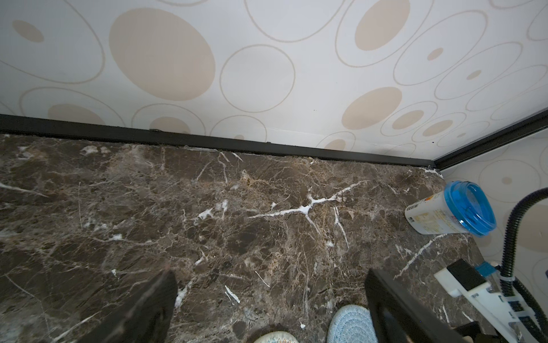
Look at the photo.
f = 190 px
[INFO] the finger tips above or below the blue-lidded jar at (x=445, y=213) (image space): below
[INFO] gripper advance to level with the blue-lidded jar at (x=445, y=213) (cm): 21.8
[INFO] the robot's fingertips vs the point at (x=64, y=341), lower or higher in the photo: higher
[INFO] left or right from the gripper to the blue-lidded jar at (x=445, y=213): right
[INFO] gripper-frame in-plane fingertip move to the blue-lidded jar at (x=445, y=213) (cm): 31.9 right and 13.5 down
